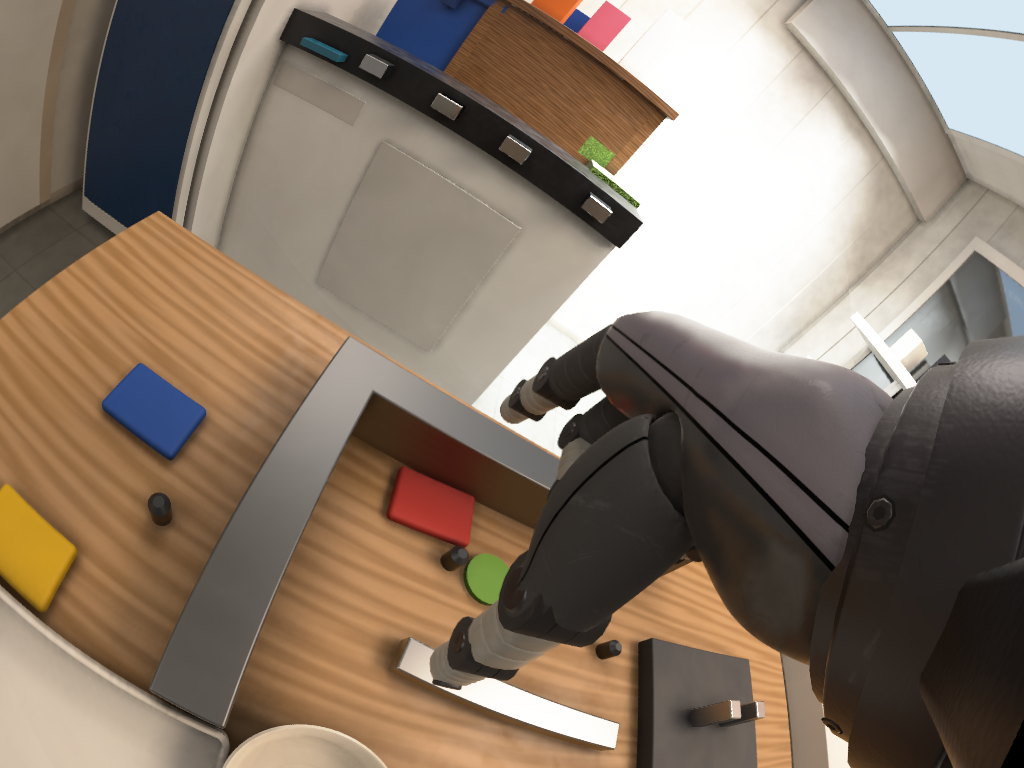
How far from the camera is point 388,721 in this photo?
0.212 m

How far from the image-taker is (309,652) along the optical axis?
0.216 meters

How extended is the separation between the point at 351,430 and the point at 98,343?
230 mm

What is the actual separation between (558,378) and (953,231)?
9.196 ft

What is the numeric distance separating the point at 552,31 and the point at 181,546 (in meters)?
1.378

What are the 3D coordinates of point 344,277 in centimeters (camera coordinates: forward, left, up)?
(130.0, 53.8, 34.2)

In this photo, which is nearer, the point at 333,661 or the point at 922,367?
the point at 333,661

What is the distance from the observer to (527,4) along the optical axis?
0.894m

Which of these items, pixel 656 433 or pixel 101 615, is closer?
pixel 656 433

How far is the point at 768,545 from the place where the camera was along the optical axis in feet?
0.152

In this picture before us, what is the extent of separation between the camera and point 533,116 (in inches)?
44.54

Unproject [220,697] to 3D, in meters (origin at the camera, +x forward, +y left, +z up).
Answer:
(0.130, 0.133, -0.143)

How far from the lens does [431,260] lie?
1235 millimetres

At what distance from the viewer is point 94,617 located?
5.51 inches

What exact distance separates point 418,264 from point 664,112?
2.857ft

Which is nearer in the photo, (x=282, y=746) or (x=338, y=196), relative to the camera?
(x=282, y=746)

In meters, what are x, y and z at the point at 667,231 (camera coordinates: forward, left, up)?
(2.042, -0.797, 0.782)

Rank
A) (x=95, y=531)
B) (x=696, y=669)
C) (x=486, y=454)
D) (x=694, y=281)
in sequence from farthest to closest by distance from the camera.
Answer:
(x=694, y=281) > (x=696, y=669) > (x=486, y=454) > (x=95, y=531)

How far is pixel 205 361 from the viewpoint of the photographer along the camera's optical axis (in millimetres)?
291

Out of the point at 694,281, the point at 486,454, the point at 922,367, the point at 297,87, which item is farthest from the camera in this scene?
the point at 694,281

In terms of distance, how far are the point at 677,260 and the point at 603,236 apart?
1.242 metres

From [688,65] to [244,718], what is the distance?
232.4 cm

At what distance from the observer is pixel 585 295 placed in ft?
7.683
